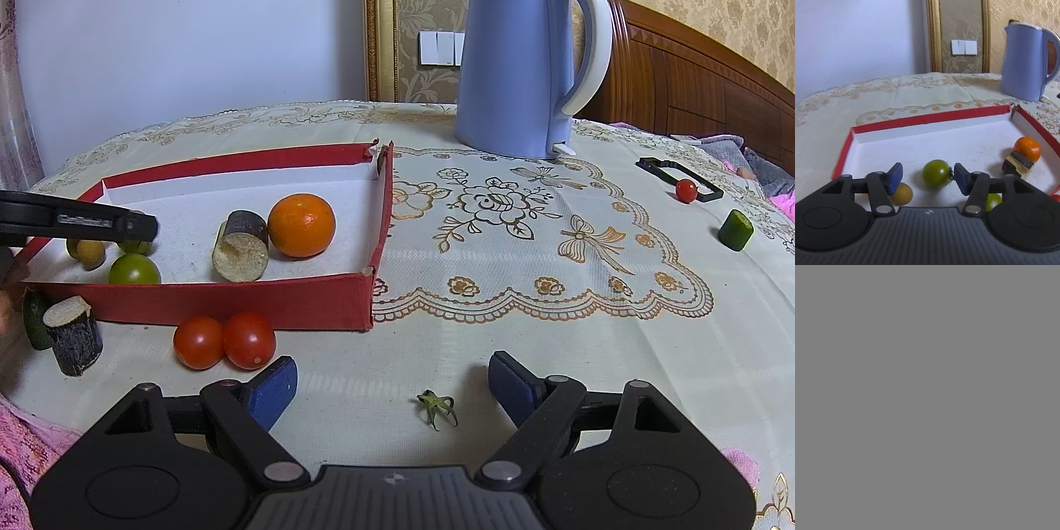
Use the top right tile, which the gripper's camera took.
At what distance from the camera does the green tomato seen at 936,174 appear? Give it in centimetres. Use a full sentence.
Looking through the camera, the green tomato seen at 936,174 is about 15.0 centimeters away.

Ranking the red box seen at 927,119 and the spot at pixel 965,104 by distance from the camera, which comes out farther? Use a full sentence.
Depth comparison of the red box seen at 927,119 and the spot at pixel 965,104: the farther is the spot at pixel 965,104.

Which object, the spot at pixel 1017,57 or the spot at pixel 923,189, has more distance to the camera? Use a full sentence.
Given the spot at pixel 1017,57 and the spot at pixel 923,189, the farther one from the lens is the spot at pixel 1017,57.

Depth estimate for the spot at pixel 1040,196, please. Give it in centimetres. Use a full sentence.
Seen from the camera, the spot at pixel 1040,196 lies at a depth of 5.8 centimeters.

Depth estimate for the spot at pixel 825,162, please. Give it in centimetres. Use a full sentence.
Along the camera's viewing axis, the spot at pixel 825,162 is 21.4 centimeters out.

Guess how far the spot at pixel 1029,157 is from the lens. Give it in centimetres. Use a full sentence.
From where the picture was taken, the spot at pixel 1029,157 is about 17.1 centimeters away.

i need the depth for the spot at pixel 841,157
Give it in centimetres. Use a full sentence.
The camera depth at the spot at pixel 841,157 is 17.9 centimeters.

